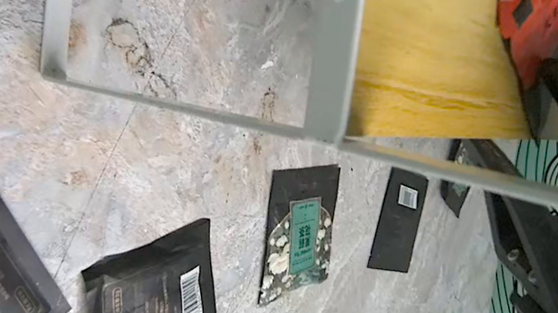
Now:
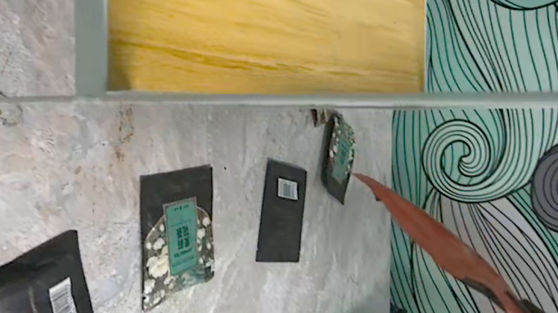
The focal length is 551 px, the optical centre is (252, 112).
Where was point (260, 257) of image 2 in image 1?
[372, 263]
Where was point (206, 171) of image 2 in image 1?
[334, 171]
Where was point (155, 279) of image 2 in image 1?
[273, 275]
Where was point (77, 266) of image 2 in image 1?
[206, 255]
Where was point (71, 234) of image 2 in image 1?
[204, 223]
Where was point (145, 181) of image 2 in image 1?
[276, 175]
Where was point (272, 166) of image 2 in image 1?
[396, 172]
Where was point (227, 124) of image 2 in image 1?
hidden
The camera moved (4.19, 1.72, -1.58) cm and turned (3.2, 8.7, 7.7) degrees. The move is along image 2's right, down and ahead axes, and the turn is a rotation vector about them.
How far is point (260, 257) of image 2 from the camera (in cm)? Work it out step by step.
Match in image 1: (372, 263)
Lens distortion: small, but non-square pixels can throw off triangulation
Estimated depth ≈ 50.8 cm
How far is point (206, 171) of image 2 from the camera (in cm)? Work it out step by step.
Match in image 1: (334, 171)
Lens distortion: small
Without the rotation = (334, 171) rotated by (-3.2, -8.7, -7.7) degrees = (259, 196)
Disparity in x = 259 - 206 = 53 px
Pixels from centre = 259 - 252 = 7 px
Depth = (focal length × move right - pixels from centre × move ahead) / disparity = (551 × 4.19 - 7 × (-1.58)) / 53 = (2308.69 - (-11.06)) / 53 = 2319.75 / 53 = 43.8 cm
